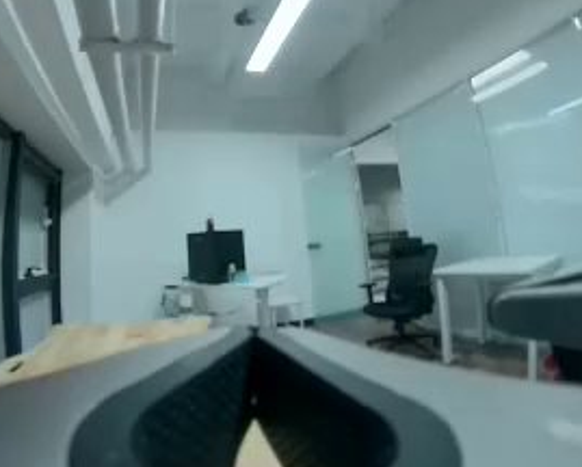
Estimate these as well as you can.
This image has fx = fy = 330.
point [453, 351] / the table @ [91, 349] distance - 288 centimetres
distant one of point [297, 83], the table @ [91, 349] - Point [297, 83]
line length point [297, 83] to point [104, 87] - 354 centimetres
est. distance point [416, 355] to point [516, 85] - 253 centimetres
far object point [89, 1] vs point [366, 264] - Point [366, 264]
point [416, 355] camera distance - 296 centimetres
